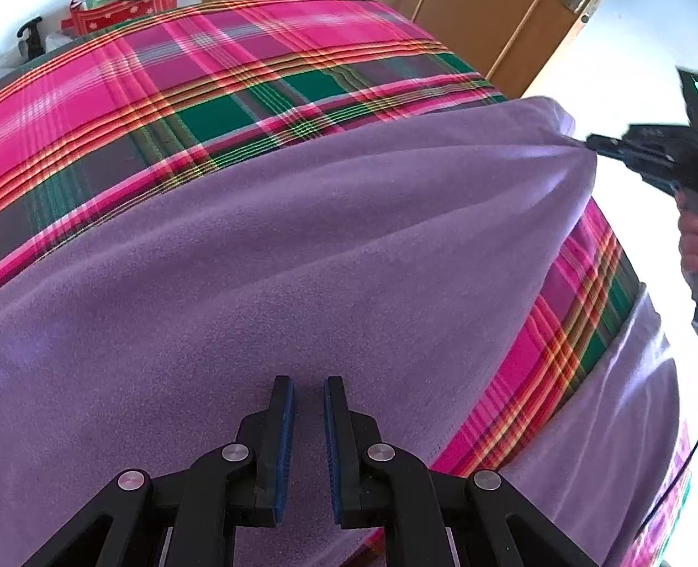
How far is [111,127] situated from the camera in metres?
0.15

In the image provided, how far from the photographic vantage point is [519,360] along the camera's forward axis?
0.17m

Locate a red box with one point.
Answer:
[124, 7]

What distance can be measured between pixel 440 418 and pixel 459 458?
0.03 m

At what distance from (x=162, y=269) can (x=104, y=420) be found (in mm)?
67

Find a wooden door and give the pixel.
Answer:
(490, 1)

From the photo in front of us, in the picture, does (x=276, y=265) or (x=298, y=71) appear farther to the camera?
(x=298, y=71)

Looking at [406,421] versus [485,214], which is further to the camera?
[485,214]

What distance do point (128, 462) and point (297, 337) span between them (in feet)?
0.29

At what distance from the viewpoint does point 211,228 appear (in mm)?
137

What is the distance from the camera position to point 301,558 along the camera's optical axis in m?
0.10

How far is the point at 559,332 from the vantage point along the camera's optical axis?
0.18 meters

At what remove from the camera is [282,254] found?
147 mm

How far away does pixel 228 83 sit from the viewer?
191mm

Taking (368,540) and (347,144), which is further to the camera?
(347,144)

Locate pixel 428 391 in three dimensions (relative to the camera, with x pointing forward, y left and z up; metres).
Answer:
(0.140, -0.035, -0.046)

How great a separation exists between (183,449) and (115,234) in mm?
98

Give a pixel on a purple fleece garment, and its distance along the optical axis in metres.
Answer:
(258,249), 0.144 metres

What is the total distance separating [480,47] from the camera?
0.86 metres

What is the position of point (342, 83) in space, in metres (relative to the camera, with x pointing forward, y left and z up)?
(0.222, 0.001, 0.150)
